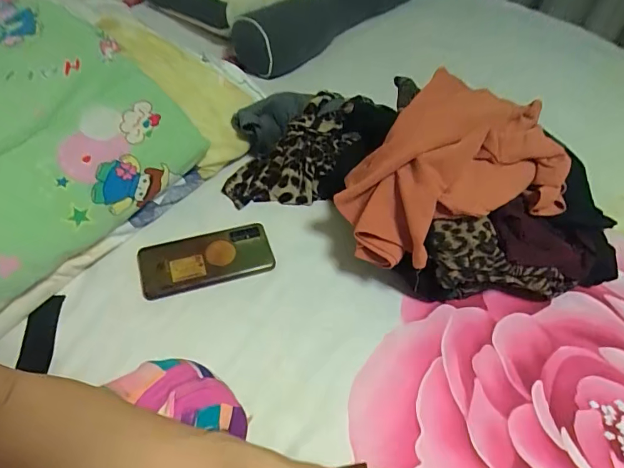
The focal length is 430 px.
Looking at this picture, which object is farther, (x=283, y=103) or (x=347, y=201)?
(x=283, y=103)

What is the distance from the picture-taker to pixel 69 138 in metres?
0.489

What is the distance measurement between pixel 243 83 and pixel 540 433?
0.607 meters

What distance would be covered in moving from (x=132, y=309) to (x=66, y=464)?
0.812 ft

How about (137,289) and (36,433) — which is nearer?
(36,433)

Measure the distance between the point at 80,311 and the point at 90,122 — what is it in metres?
0.223

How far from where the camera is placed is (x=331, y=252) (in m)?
0.561

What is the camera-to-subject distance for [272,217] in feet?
1.935

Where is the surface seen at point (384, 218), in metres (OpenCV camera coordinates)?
(0.081, -0.018, 0.483)

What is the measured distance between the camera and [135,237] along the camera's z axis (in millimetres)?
542

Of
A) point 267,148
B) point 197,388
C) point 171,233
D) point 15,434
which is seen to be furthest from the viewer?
point 267,148

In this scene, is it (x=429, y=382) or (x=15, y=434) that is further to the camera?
(x=429, y=382)

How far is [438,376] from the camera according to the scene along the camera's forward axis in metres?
0.475

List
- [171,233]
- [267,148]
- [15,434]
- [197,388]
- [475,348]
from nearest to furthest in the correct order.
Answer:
[15,434]
[197,388]
[475,348]
[171,233]
[267,148]

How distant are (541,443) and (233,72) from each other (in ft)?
2.077

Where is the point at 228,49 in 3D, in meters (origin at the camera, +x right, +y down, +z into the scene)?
(-0.156, -0.346, 0.810)

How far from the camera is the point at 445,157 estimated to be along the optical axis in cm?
47.9

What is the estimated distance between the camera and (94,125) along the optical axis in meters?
0.510

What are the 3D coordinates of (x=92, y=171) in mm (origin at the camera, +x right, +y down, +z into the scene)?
(-248, -71, 487)

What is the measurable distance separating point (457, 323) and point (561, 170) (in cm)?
21.3

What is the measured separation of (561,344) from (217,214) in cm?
45.6

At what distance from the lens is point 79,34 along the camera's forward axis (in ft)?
1.785

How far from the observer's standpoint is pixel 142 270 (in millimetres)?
524
